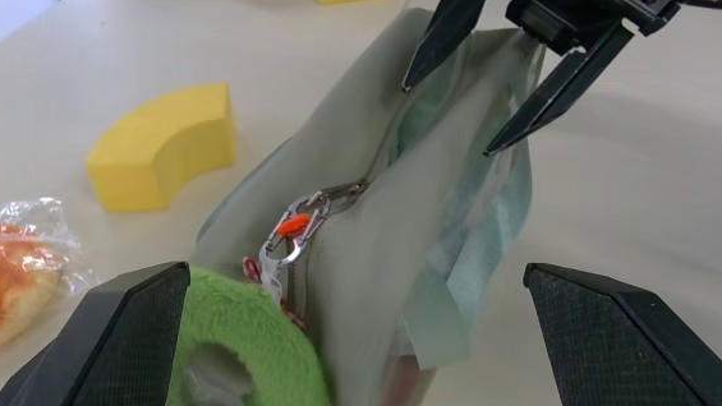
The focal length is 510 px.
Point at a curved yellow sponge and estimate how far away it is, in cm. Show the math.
Position in the image: (161, 147)
Edge pixels: (96, 192), (230, 107)
Span in pixels = sqrt((230 - 96)^2 + (192 - 107)^2) = 159 px
Real span: about 11.7 cm
Depth = focal length * real span / span in pixels = 510 * 11.7 / 159 = 37.5 cm
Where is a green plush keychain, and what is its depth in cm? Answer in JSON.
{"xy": [249, 370], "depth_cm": 13.6}
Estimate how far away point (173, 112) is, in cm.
37.6
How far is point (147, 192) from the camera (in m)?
0.369
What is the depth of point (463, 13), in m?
0.219
